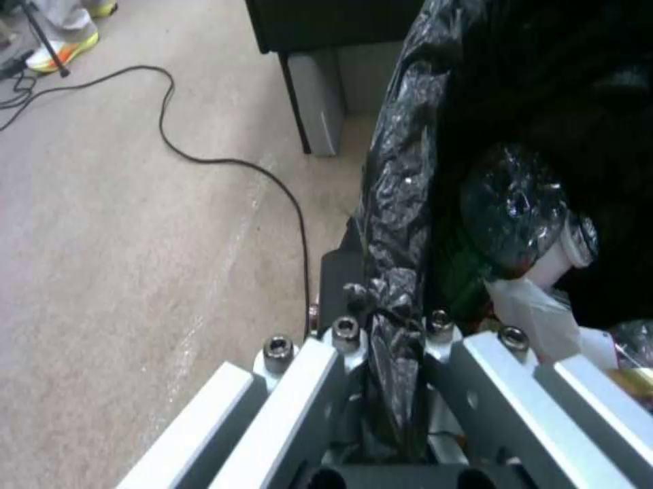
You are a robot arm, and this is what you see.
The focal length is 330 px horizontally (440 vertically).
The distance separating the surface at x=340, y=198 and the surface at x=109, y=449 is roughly 46 centimetres.
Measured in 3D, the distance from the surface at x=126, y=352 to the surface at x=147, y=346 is 4 centimetres.
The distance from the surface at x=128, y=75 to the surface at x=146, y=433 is 97 centimetres.
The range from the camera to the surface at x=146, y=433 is 46 centimetres.
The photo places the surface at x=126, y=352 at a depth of 53 centimetres.
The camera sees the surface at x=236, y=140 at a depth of 77 centimetres.
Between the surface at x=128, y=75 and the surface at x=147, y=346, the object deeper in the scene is the surface at x=128, y=75.
